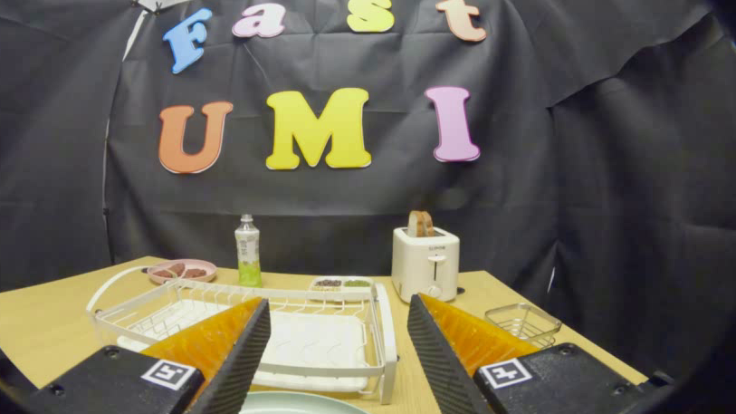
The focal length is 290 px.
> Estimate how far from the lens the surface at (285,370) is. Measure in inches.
roughly 9.8 in
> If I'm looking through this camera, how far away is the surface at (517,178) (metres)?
roughly 0.952 m
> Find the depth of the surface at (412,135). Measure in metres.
roughly 0.948 m
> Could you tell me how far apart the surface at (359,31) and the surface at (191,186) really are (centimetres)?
roughly 91.3 cm
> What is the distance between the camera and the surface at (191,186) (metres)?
roughly 0.885 m
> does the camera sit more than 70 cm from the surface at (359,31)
yes
